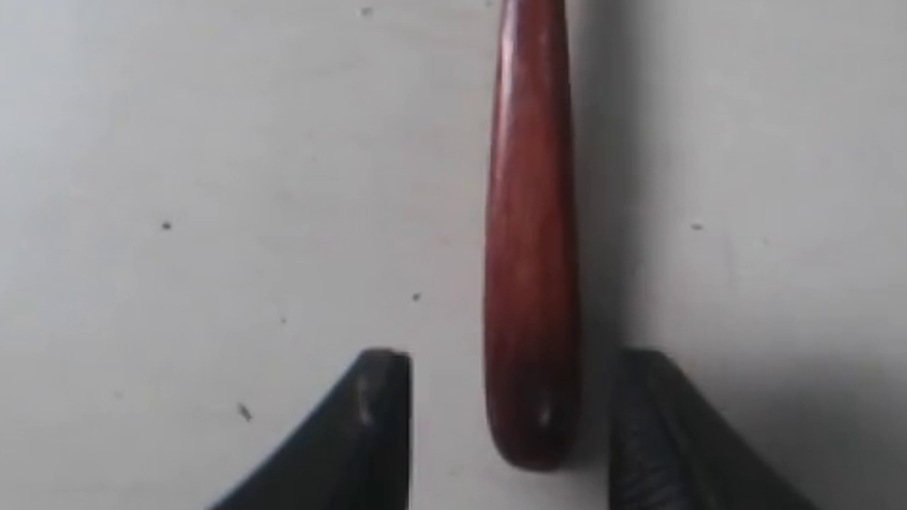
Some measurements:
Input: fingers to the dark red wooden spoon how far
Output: 15 millimeters
